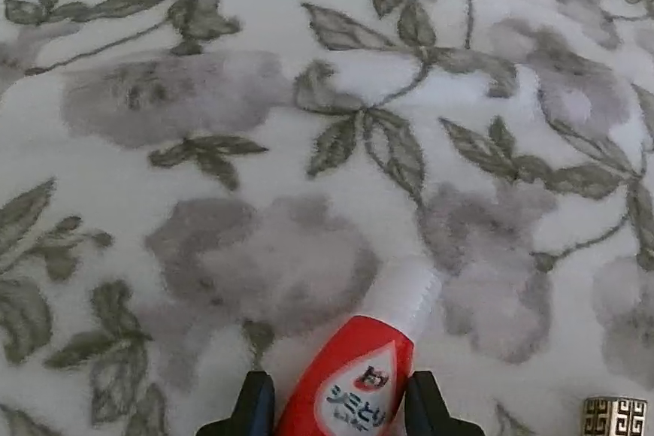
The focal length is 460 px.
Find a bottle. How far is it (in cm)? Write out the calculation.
Location: (338, 413)
Edge pixels: (315, 357), (399, 402)
Size in pixels = √((399 − 315)² + (402 − 357)²) = 95 px
Actual size ≈ 2.5 cm
Distance = focal length × actual size / size in pixels = 460 × 2.5 / 95 = 12.1 cm
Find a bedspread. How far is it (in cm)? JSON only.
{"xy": [109, 104], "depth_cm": 13.6}
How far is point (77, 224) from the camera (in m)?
0.128
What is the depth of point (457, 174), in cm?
15.8
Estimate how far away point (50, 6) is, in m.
0.150
